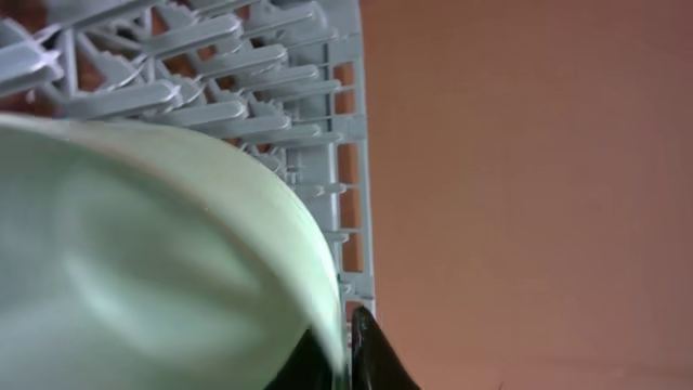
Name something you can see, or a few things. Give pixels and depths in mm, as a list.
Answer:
- bowl [152, 249]: 137 mm

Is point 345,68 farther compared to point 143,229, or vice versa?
point 345,68

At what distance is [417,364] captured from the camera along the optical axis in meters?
0.65

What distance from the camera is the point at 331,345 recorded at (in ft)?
0.24

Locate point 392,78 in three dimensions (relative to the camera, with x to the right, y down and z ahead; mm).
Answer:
(86, -200, 609)

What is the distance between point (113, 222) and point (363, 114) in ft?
1.05

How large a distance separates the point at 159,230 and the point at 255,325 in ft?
0.17

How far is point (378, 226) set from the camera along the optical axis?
25.55 inches

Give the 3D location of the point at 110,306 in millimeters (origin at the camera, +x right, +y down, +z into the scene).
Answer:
(-92, 44, 138)

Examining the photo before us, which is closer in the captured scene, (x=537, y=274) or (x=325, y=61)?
(x=325, y=61)

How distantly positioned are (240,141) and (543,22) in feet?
1.58

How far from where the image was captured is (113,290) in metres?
0.14

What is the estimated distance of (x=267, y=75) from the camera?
13.44 inches

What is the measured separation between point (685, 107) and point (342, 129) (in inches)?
18.38

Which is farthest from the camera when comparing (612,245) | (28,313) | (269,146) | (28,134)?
(612,245)

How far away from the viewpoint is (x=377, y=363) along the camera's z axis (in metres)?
0.06

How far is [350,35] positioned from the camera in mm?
415

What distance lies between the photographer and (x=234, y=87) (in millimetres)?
337
